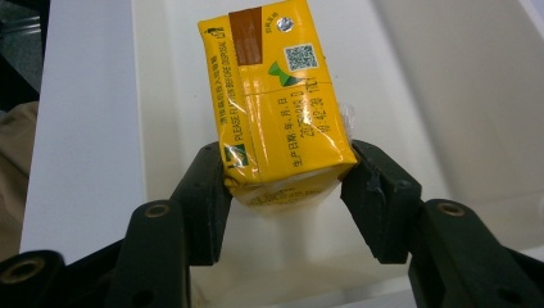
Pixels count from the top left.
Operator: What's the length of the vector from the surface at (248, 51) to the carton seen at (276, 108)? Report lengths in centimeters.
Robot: 2.0 cm.
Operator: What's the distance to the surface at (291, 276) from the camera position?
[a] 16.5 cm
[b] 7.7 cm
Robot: [a] 16.5 cm
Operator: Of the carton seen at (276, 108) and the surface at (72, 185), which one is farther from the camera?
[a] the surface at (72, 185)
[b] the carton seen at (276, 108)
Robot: [a] the surface at (72, 185)
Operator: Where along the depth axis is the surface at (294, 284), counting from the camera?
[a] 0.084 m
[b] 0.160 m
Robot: [b] 0.160 m
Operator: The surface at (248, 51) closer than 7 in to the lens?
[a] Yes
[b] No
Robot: [a] Yes
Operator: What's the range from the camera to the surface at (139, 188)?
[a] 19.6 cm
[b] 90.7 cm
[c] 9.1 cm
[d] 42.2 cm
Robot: [a] 19.6 cm
